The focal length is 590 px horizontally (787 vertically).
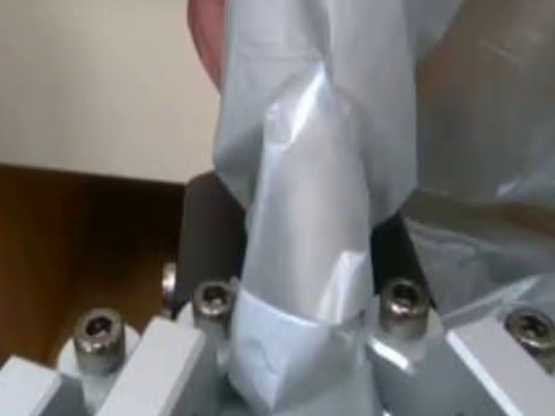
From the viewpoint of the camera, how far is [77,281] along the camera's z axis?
60.1 centimetres

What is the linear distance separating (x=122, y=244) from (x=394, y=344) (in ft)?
1.897

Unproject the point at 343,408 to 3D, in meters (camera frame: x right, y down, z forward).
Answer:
(0.010, 0.024, 0.098)

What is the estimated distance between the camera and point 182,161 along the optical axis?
0.360 metres

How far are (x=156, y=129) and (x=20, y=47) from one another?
0.086m

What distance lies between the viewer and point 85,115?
0.346m

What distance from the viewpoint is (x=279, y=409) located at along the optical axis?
0.320ft

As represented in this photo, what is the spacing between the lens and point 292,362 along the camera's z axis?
3.80 inches

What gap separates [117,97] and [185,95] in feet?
0.135

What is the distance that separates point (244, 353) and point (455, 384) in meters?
0.033

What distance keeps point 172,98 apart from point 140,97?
1.9 centimetres

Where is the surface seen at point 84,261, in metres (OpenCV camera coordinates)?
(-0.209, 0.043, 0.622)

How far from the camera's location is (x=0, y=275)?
1.342 feet

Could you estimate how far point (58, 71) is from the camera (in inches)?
13.07

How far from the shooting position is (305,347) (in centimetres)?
9.6

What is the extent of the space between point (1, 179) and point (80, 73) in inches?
4.27

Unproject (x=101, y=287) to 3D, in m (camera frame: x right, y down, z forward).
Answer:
(-0.184, 0.062, 0.602)

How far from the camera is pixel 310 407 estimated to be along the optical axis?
98mm
